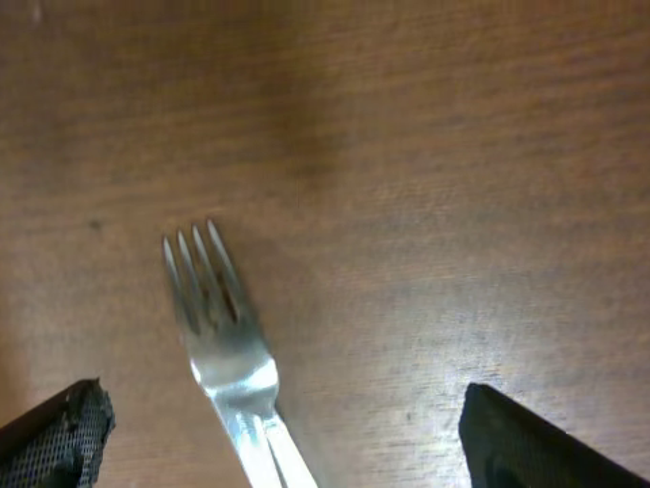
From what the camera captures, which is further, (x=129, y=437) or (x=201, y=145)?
(x=129, y=437)

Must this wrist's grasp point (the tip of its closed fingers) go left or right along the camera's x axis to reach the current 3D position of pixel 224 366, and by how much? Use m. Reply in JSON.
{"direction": "left", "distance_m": 0.028}

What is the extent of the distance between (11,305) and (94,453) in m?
0.095

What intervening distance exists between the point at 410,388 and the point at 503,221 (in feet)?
0.224

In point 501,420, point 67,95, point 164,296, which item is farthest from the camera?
point 164,296

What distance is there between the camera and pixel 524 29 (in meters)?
0.135

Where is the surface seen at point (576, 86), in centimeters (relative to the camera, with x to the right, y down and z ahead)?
(7.6, -4.8, 14.0)

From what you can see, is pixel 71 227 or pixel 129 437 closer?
pixel 71 227

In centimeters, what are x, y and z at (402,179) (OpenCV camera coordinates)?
(2.5, -2.1, 14.5)

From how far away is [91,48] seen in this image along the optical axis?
128 mm

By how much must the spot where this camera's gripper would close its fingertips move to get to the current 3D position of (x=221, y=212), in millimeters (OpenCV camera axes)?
(-25, -45, 50)

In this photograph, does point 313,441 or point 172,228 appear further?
point 313,441

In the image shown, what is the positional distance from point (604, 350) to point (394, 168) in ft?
0.332

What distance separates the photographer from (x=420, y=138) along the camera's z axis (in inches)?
5.58

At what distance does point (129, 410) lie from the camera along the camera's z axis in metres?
0.163

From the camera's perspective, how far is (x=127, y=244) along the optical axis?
0.145m

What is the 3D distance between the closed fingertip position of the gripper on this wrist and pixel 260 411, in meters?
0.078

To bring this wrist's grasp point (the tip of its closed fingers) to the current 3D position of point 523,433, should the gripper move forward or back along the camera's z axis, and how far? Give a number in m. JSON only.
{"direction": "back", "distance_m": 0.019}

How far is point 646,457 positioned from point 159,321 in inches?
7.52

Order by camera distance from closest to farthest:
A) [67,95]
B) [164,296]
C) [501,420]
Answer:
[501,420] → [67,95] → [164,296]

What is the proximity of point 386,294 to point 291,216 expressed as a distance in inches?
1.69

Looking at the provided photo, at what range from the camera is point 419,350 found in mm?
162

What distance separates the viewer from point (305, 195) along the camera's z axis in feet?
0.474

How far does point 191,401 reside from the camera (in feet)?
0.536

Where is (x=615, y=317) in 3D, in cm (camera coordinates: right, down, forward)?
(10.0, 2.6, 16.3)

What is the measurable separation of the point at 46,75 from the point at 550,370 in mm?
199

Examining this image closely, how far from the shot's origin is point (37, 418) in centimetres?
6.9
